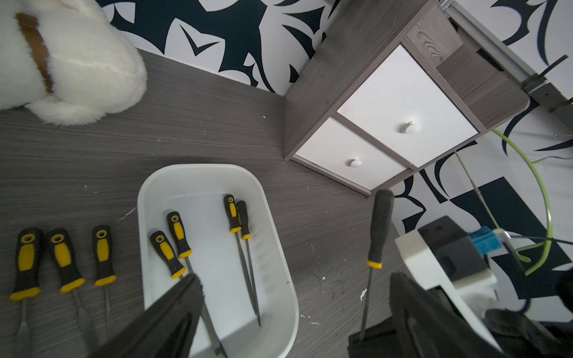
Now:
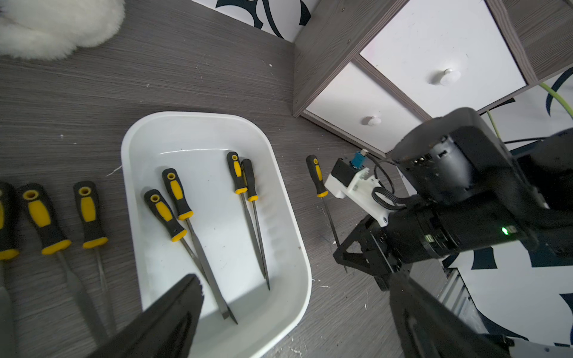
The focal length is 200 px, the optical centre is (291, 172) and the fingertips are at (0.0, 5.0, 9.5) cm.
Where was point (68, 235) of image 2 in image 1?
[83, 274]
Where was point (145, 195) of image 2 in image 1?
[151, 236]
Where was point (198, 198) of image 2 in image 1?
[197, 237]
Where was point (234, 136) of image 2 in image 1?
[230, 181]
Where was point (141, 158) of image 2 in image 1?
[150, 204]
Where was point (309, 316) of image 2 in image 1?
[299, 355]
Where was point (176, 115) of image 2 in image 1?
[184, 167]
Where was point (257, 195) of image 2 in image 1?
[250, 233]
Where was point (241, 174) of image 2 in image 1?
[236, 215]
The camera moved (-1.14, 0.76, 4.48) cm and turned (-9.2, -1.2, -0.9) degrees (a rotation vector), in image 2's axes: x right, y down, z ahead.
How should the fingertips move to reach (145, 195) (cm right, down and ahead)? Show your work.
Same point in image 1: (151, 236)
Lens distortion: small
Without the rotation = (151, 236) rotated by (9.2, 1.2, 0.9) degrees = (161, 199)
Disparity in x = 161 - 145 = 16 px
Pixels from centre = 161 - 291 = -130 px
Depth = (focal length · move right - pixels from centre · move ahead) / disparity = (200 · (-1.14) - (-130) · 4.48) / 16 = (-228 - (-582.4)) / 16 = 354.4 / 16 = 22.1 cm
Right of the camera ≈ -16.2 cm
Down from the camera ≈ 2.4 cm
From the fingertips = (right, down, depth) - fingertips = (-16.2, 2.4, 22.1) - (0.0, 5.0, 9.5) = (-16.2, -2.6, 12.6) cm
Between the fingers? no
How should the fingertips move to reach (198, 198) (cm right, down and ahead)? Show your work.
Same point in image 1: (197, 237)
Lens distortion: small
Without the rotation = (197, 237) rotated by (9.2, 1.2, 0.9) degrees = (205, 201)
Disparity in x = 205 - 198 = 7 px, too small to triangulate
Depth ≈ 26.0 cm
Right of the camera ≈ -12.2 cm
Down from the camera ≈ 3.2 cm
From the fingertips = (right, down, depth) - fingertips = (-12.2, 3.2, 26.0) - (0.0, 5.0, 9.5) = (-12.2, -1.8, 16.5) cm
Between the fingers? no
